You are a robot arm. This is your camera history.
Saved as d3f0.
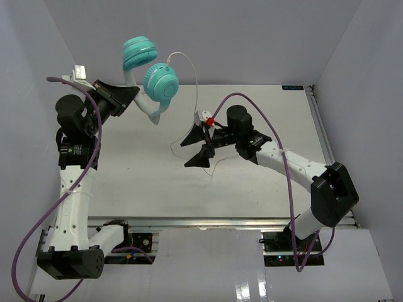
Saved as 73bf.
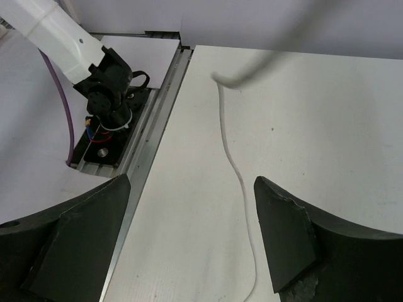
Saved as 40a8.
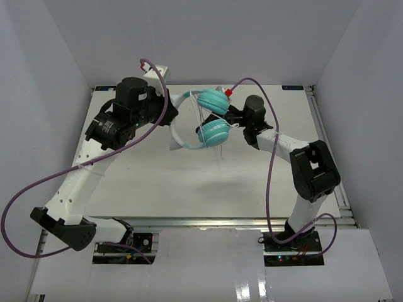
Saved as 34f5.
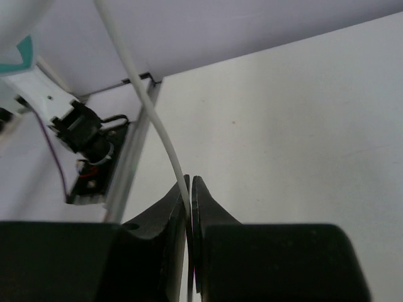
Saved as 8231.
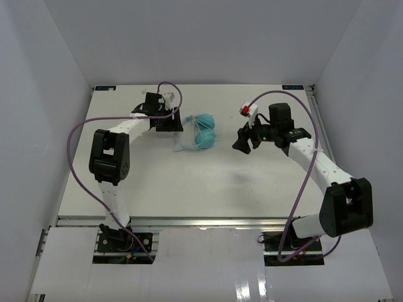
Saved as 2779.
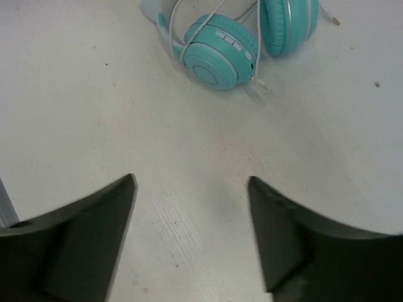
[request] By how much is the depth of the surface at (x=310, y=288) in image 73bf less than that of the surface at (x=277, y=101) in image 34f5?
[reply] 16.9 inches.
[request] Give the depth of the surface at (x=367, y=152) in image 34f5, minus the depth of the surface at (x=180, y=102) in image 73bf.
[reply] -6.4 inches.
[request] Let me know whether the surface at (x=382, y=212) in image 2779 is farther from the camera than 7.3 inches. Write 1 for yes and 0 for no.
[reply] 1
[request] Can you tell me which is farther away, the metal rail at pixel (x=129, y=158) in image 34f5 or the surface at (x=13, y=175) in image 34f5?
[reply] The surface at (x=13, y=175) in image 34f5.
